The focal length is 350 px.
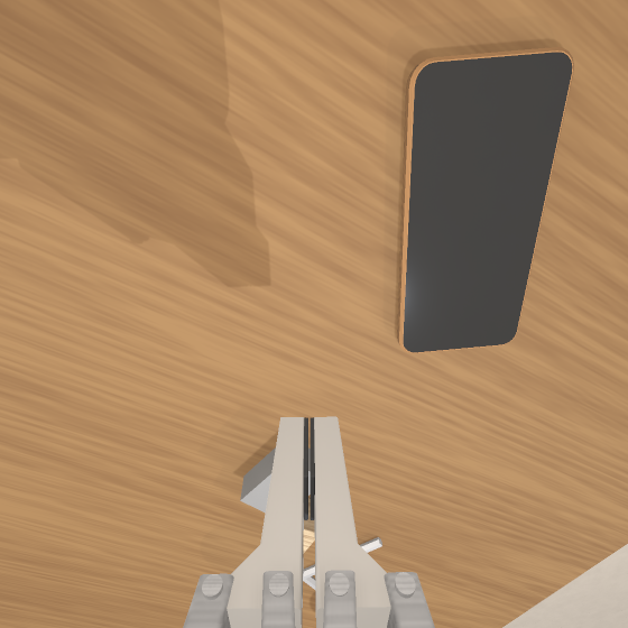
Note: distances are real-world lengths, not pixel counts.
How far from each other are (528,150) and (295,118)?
111 millimetres

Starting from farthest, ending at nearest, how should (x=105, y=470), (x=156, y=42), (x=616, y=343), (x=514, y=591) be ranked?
(x=514, y=591)
(x=105, y=470)
(x=616, y=343)
(x=156, y=42)

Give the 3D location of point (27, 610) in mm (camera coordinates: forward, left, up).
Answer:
(341, 276, -285)

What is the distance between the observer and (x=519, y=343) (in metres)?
0.228

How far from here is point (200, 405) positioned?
0.782 ft

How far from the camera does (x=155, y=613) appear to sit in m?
0.355

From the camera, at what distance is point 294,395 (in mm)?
238

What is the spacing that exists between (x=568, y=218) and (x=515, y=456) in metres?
0.185

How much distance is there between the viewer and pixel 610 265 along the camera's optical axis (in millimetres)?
206

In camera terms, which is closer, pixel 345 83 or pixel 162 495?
pixel 345 83

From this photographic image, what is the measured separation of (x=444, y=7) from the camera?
14.9 cm

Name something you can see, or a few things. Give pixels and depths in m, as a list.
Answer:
- phone [476,192]: 0.176 m

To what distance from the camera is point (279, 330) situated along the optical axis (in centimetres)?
21.5

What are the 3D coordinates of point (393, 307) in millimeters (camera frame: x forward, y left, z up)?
(212, -47, 4)

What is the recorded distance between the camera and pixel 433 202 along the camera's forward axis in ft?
0.580

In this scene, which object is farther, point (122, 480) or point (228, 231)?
point (122, 480)

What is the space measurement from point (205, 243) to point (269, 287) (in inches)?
1.63
